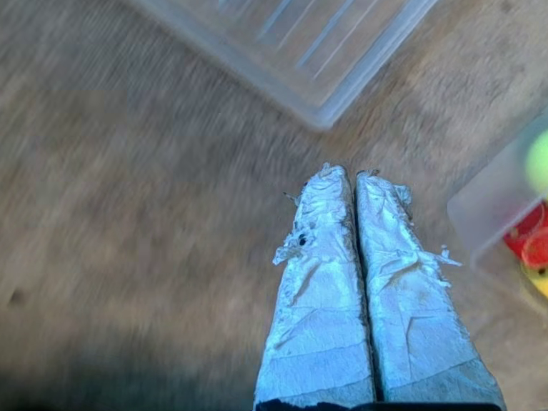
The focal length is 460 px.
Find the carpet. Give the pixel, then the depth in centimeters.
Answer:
(68, 204), 37.6 centimeters

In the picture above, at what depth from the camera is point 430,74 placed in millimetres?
343

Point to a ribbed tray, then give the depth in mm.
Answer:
(310, 32), 318 mm

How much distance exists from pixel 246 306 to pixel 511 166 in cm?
27.0

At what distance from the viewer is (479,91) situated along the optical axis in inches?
13.92

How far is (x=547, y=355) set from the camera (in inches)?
21.28

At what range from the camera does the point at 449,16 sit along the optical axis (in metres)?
0.32

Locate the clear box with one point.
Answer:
(481, 204)

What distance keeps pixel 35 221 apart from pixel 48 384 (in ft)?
0.65

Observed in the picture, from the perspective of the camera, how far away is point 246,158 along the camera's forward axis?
0.37 metres

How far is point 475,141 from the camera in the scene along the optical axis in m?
0.38

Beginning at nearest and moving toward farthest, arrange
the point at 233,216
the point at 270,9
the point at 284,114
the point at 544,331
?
the point at 270,9, the point at 284,114, the point at 233,216, the point at 544,331

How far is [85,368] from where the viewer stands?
1.545ft

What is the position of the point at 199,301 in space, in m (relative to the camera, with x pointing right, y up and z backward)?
(-0.069, -0.092, -0.441)

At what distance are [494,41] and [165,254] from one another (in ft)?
1.04

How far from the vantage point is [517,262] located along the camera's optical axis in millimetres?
451

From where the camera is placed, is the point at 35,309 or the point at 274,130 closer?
the point at 274,130

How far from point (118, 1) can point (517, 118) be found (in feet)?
1.03

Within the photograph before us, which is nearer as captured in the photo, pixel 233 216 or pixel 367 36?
pixel 367 36

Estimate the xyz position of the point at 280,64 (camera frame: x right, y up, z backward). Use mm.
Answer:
(5, 100, -330)
